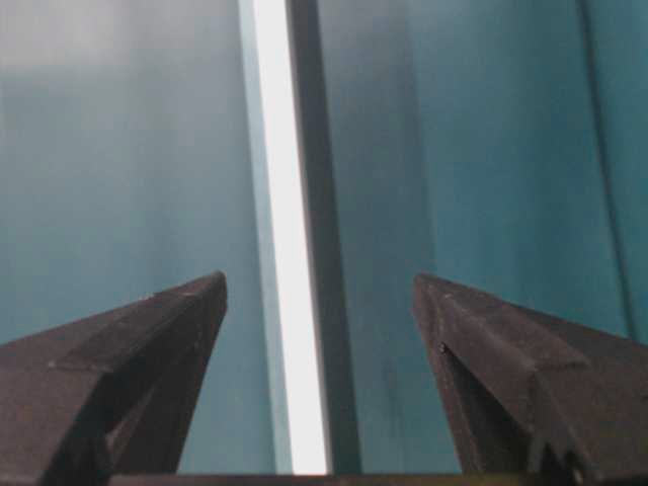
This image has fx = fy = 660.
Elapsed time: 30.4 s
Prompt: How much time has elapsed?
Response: 30.4 s

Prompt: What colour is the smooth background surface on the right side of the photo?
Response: It is a dull teal, or blue-green.

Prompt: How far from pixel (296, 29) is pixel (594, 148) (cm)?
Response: 17.4

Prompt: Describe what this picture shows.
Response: Two dark gripper fingers are in front of a blurry, smooth surface crossed by a bright strip with a dark band beside it.

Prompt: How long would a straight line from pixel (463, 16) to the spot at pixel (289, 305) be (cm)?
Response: 18.9

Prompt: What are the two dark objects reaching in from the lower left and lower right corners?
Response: They look like the fingers of the gripper.

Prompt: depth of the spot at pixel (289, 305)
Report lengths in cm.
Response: 35.9

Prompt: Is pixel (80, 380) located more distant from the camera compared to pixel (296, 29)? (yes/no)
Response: No

